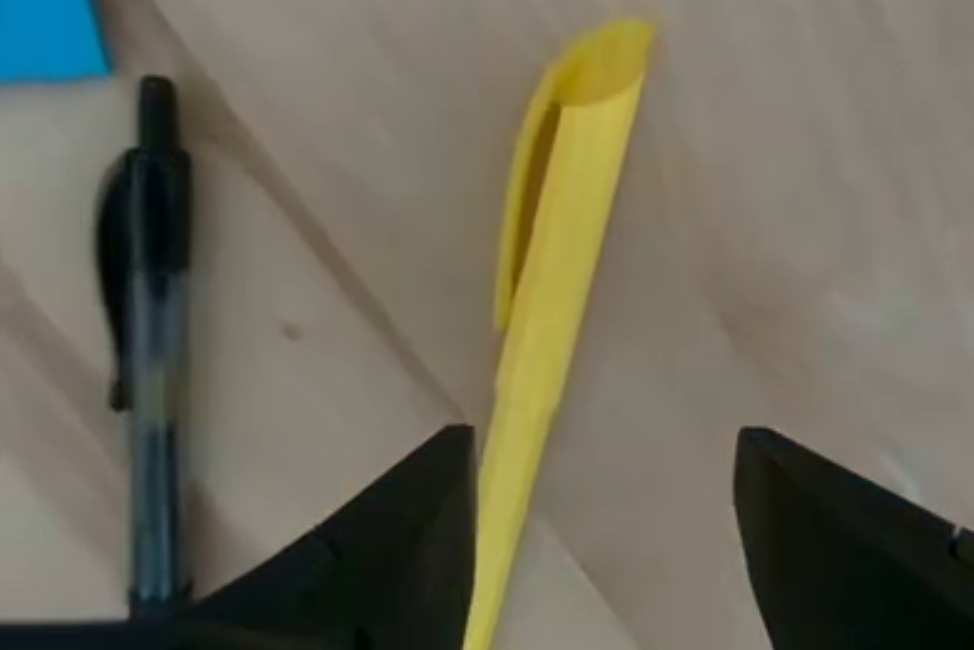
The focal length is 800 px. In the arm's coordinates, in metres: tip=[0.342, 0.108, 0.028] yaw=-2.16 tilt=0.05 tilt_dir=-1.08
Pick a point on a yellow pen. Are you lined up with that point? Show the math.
Yellow pen: at (559, 292)
Going straight down, the gripper lands at: (580, 363)
Gap right in the picture ≈ -0.005 m
Gap up in the picture ≈ 0.015 m
Picture right, in the arm's axes = (cos(yaw), sin(yaw)) = (cos(-2.16), sin(-2.16)) = (-0.556, -0.831)
Picture up, in the arm's axes = (-sin(yaw), cos(yaw)) = (0.831, -0.556)
Move = gap right * picture right + gap up * picture up = -0.005 * (-0.556, -0.831) + 0.015 * (0.831, -0.556) = (0.015, -0.004) m
Target = tip + move = (0.342, 0.108) + (0.015, -0.004) = (0.357, 0.104) m
Length of the move = sqrt(0.015^2 + (-0.004)^2) = 0.016 m
Lined up (within 0.02 m)? 0.016 < 0.02, so yes
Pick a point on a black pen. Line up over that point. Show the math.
Black pen: at (143, 367)
Going straight down, the gripper lands at: (580, 363)
Gap right in the picture ≈ -0.075 m
Gap up in the picture ≈ 0.002 m
Picture right, in the arm's axes = (cos(yaw), sin(yaw)) = (cos(-2.16), sin(-2.16)) = (-0.556, -0.831)
Picture up, in the arm's axes = (-sin(yaw), cos(yaw)) = (0.831, -0.556)
Move = gap right * picture right + gap up * picture up = -0.075 * (-0.556, -0.831) + 0.002 * (0.831, -0.556) = (0.043, 0.061) m
Target = tip + move = (0.342, 0.108) + (0.043, 0.061) = (0.385, 0.169) m
Length of the move = sqrt(0.043^2 + 0.061^2) = 0.075 m
Lined up before moving (within 0.02 m)? 0.075 >= 0.02, so no
